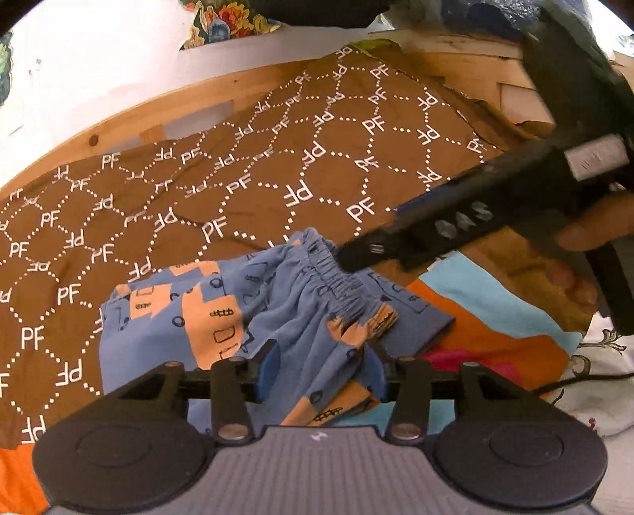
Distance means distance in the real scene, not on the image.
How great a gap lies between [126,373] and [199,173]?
1.068ft

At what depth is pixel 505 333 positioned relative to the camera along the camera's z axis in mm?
175

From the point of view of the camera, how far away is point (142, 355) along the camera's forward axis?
0.533 ft

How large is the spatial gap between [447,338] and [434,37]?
0.64 m

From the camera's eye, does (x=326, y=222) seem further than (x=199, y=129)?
No

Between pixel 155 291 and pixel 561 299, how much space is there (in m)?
0.33

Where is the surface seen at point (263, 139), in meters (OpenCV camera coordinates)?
(-0.088, -0.208, 0.413)

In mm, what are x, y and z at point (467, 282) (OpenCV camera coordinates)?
(117, 6, 213)

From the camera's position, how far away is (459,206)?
10.7 centimetres

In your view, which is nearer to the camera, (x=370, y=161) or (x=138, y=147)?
(x=370, y=161)

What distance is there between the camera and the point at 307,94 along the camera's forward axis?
438 mm

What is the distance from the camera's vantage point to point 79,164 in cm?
35.1

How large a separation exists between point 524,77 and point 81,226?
2.493 ft

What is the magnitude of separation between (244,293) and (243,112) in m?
0.41

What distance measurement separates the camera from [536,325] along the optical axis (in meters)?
0.17

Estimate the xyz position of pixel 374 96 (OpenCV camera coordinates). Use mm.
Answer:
(84, -278, 393)

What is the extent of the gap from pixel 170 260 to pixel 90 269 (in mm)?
118

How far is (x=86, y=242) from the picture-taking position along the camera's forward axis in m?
0.30

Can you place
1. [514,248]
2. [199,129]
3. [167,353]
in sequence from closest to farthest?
[167,353] < [514,248] < [199,129]

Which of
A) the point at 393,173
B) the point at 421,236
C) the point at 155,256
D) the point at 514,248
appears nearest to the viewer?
the point at 421,236

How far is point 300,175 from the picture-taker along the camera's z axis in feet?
1.10

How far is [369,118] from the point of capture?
14.51 inches
